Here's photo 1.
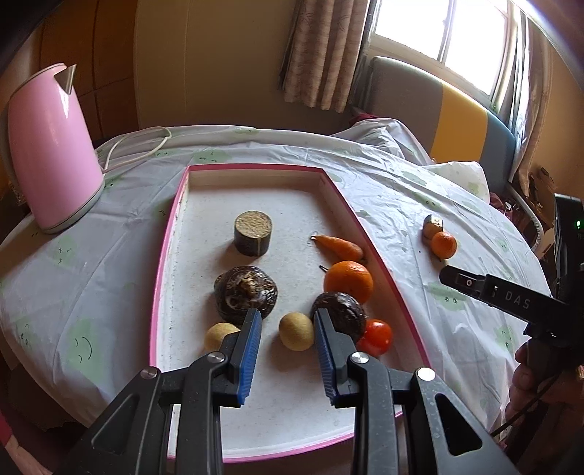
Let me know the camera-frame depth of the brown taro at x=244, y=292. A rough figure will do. 16 centimetres.
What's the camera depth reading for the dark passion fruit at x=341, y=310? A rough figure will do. 14 centimetres.
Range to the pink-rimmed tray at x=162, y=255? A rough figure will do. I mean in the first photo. 16 centimetres.
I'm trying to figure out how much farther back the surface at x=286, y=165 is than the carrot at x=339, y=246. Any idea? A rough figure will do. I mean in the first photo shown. 7 centimetres.
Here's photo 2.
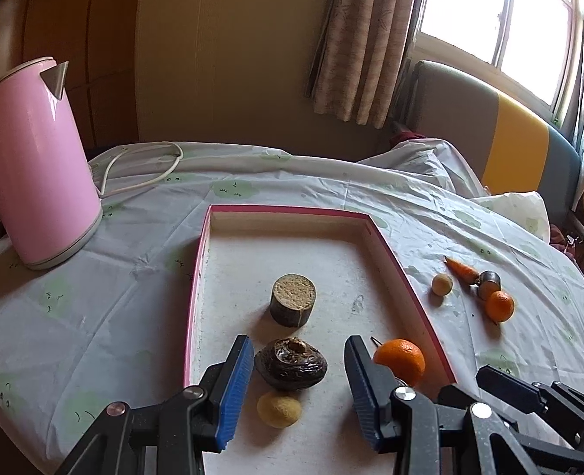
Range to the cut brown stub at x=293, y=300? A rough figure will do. 20 centimetres.
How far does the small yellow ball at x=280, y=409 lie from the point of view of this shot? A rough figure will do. 14 centimetres.
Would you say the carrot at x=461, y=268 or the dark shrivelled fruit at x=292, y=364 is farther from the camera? The carrot.
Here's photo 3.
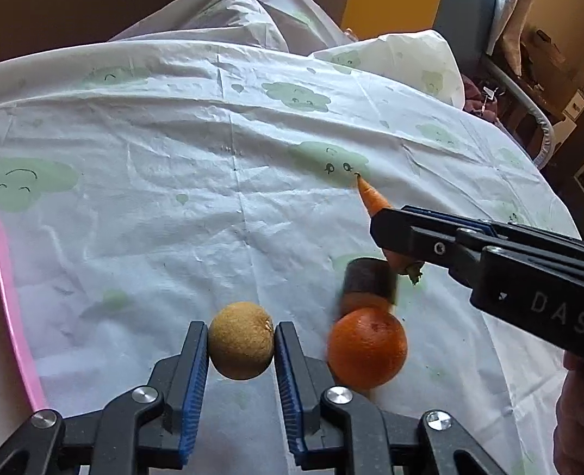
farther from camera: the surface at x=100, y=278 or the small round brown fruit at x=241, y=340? The surface at x=100, y=278.
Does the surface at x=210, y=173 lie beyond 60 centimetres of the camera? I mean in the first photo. No.
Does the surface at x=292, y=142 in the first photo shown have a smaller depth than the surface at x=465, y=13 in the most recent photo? Yes.
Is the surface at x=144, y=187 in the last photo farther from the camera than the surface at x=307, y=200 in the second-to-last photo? No.
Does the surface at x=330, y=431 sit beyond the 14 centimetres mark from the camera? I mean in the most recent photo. No.
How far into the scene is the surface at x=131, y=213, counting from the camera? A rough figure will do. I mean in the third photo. 17 centimetres.
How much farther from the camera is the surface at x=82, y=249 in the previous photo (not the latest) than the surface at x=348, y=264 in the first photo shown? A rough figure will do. 8 centimetres.
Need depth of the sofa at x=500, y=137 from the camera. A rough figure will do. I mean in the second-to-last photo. 86 centimetres.
